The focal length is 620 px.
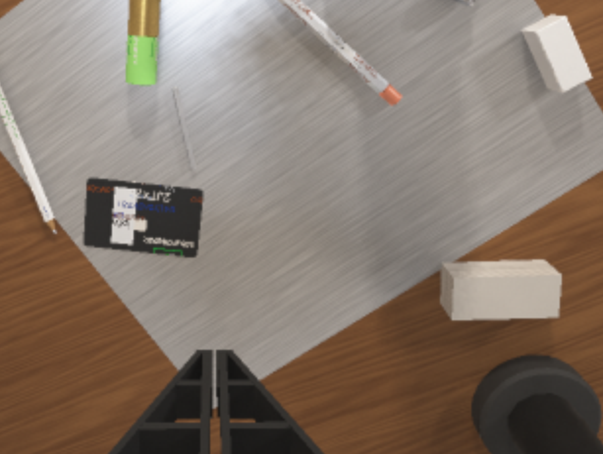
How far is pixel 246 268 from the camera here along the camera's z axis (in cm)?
47.7

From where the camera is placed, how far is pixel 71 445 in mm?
518

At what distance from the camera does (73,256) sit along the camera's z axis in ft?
1.507

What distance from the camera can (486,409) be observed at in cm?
51.8

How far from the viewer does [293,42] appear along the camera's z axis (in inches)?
16.49

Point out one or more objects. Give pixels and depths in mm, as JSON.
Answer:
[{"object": "pencil", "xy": [330, 40], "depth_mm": 412}, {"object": "card", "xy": [142, 217], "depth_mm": 452}, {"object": "battery", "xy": [142, 30], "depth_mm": 384}, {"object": "block", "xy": [499, 289], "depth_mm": 474}]

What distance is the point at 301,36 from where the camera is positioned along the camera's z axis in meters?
0.418

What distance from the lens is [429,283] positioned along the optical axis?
1.629ft

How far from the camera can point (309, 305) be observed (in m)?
0.493
